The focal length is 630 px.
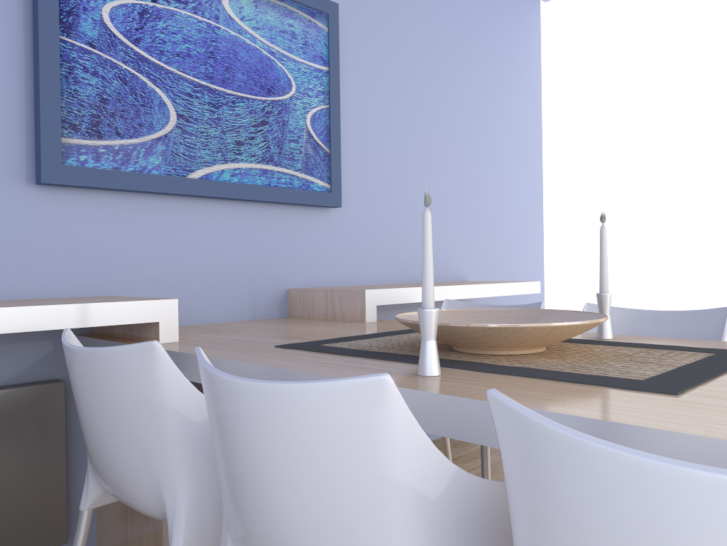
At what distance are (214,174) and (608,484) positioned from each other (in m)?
2.05

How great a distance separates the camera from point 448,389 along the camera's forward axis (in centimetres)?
103

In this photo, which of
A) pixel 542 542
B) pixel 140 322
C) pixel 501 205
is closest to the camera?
pixel 542 542

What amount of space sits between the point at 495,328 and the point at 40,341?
4.78 feet

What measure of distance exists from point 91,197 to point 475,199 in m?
2.21

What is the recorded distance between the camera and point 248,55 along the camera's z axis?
96.6 inches

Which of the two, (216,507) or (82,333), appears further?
(82,333)

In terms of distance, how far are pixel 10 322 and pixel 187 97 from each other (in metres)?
1.09

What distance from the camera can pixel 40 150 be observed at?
6.27 feet

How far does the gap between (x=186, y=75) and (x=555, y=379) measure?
176 centimetres

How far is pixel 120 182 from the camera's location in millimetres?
2082

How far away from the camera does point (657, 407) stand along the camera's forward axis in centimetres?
88

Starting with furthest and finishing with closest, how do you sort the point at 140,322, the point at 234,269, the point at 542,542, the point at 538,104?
the point at 538,104 > the point at 234,269 > the point at 140,322 > the point at 542,542

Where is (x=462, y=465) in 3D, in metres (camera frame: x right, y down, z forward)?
(0.46, 0.89, 2.92)

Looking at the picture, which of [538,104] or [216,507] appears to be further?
[538,104]

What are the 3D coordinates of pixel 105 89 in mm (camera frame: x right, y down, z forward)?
(-841, -598, 2052)

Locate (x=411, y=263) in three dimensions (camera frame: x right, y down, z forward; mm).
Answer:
(247, -49, 3244)

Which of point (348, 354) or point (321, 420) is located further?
point (348, 354)

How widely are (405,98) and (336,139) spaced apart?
631 millimetres

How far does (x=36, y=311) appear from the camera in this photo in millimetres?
1532

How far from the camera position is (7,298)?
1904 millimetres

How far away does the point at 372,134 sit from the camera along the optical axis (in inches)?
120

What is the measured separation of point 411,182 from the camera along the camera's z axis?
3.25 m
